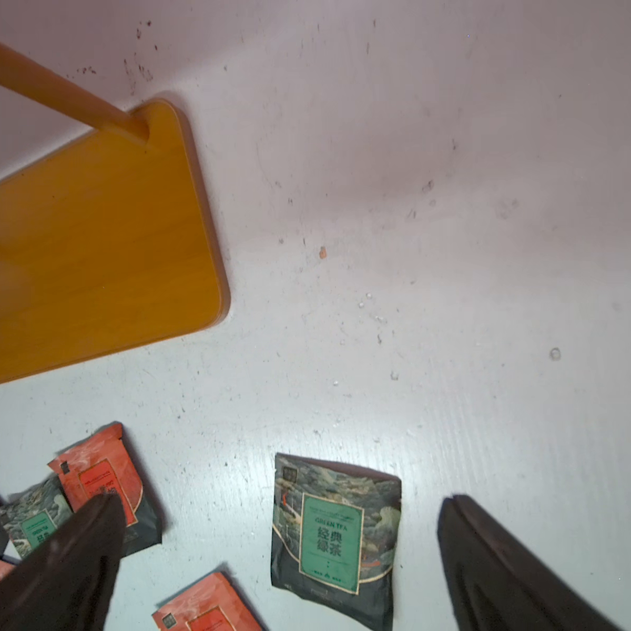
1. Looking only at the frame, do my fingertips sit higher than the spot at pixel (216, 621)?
Yes
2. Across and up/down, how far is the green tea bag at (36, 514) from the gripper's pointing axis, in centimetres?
Left: 20.7 cm, then down: 17.7 cm
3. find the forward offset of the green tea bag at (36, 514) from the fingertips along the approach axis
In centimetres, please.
12.7 cm
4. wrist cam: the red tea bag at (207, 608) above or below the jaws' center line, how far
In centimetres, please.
Down: 20.0 cm
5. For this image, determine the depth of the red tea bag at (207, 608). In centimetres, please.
25.3 cm
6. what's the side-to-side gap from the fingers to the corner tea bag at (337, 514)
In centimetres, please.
Right: 3.0 cm
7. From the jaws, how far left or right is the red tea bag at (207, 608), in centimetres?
Left: 5.8 cm
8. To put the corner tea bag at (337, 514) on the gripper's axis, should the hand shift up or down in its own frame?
Down
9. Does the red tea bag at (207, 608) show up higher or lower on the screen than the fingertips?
Lower
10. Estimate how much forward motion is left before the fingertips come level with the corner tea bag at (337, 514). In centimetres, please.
8.3 cm
